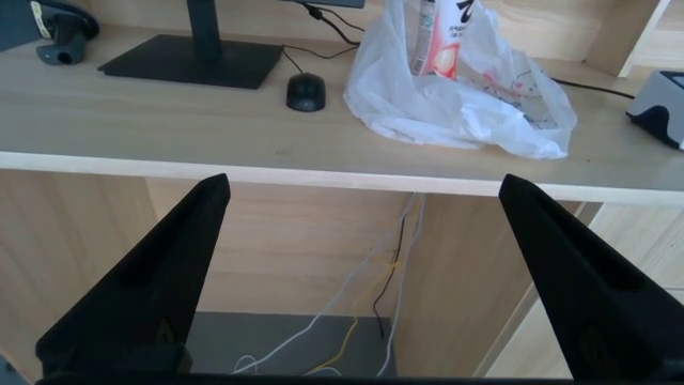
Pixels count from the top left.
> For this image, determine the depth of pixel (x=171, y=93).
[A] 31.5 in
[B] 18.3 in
B
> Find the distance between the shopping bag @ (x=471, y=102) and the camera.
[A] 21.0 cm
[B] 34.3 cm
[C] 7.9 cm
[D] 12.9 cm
B
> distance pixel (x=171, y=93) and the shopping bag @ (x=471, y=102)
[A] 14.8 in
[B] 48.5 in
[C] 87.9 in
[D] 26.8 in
A
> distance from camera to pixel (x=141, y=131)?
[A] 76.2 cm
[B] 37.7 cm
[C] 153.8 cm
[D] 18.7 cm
B
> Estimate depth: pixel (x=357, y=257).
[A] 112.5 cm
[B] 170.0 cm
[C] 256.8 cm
A
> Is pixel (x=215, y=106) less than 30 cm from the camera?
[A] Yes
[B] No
B
